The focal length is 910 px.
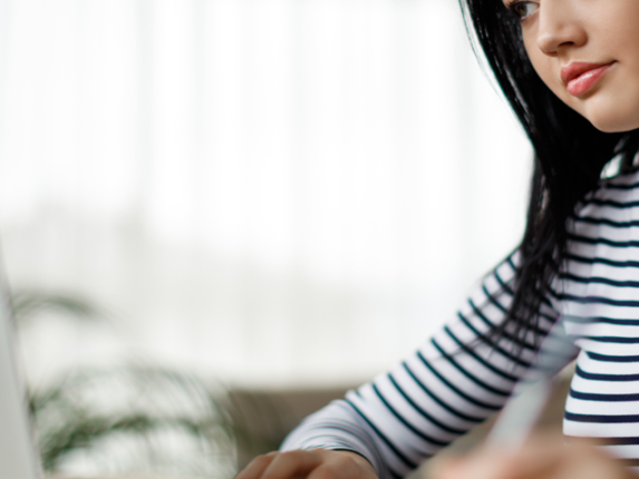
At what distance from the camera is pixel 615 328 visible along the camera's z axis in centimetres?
98

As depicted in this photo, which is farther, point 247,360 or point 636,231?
point 247,360

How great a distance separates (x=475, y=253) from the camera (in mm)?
3022

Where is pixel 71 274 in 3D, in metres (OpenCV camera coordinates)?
(-0.71, 0.10, 2.71)

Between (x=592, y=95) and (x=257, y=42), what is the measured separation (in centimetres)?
206

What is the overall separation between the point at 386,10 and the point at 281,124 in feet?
1.76

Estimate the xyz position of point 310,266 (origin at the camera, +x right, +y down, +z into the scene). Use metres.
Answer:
(-0.03, 0.08, 2.88)

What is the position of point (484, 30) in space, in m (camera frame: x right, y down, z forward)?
(0.22, -0.27, 1.17)

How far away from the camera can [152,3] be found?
2807 mm

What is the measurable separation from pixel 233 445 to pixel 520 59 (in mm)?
1504

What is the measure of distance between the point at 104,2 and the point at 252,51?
0.46 metres

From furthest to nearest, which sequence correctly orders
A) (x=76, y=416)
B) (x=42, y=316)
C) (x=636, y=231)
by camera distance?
(x=42, y=316) → (x=76, y=416) → (x=636, y=231)

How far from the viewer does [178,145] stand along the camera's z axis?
2.80 metres

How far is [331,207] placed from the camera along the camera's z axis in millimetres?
2902

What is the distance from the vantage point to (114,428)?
219 cm

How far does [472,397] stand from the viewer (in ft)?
3.56

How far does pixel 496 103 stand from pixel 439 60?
25 centimetres

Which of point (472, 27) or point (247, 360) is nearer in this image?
point (472, 27)

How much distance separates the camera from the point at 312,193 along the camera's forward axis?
9.46ft

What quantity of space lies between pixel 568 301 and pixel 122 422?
4.58ft

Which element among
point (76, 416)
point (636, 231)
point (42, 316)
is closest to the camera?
point (636, 231)

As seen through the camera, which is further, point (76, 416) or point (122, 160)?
point (122, 160)

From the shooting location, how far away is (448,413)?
108cm
